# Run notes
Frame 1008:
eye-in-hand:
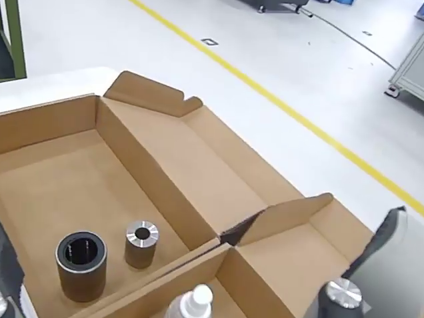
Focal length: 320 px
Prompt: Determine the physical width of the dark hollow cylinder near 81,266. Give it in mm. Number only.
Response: 48

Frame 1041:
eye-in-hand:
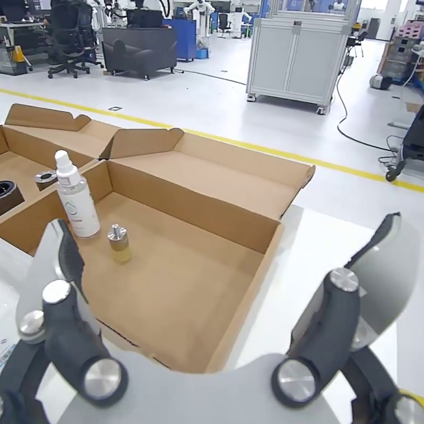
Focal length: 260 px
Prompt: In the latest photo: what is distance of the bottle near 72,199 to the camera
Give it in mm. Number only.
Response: 350

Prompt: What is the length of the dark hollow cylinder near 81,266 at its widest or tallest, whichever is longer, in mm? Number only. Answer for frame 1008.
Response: 81

